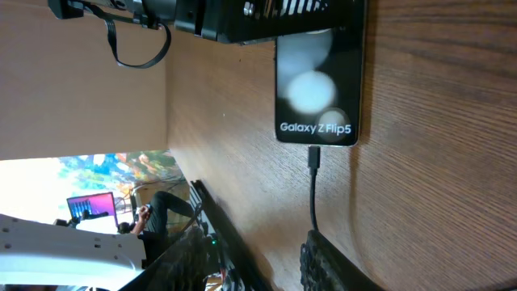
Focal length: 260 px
Operator: How far must you still advance to be level with the phone @ (320, 56)? Use a full sentence.
Robot: The forward offset of the phone @ (320, 56) from the gripper's fingertips along the approach axis is 15.1 centimeters.
Operator: How do I reposition the tool tip sideways and up or down so it's aimed at the phone @ (320, 56)? Use a full sentence.
Robot: To center the phone @ (320, 56) on the tool axis, the gripper moves 5.1 centimeters to the right and 4.8 centimeters up.
